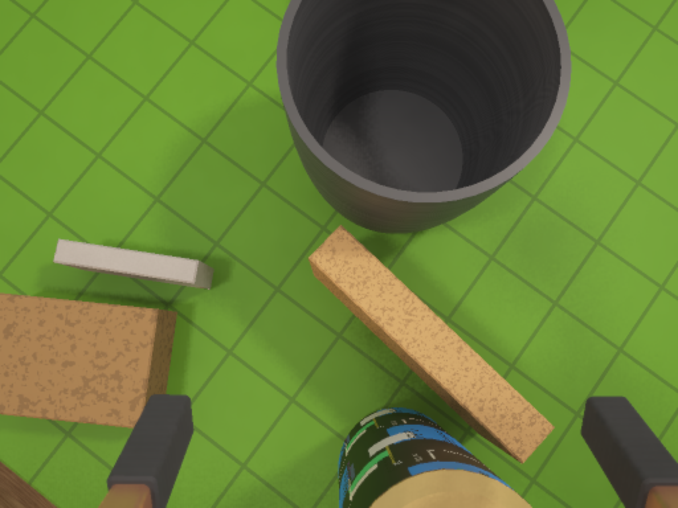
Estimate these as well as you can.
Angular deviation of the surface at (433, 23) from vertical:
4 deg
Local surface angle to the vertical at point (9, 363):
90 deg
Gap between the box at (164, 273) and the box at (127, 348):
1.3 centimeters
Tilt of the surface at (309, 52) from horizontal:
88 deg
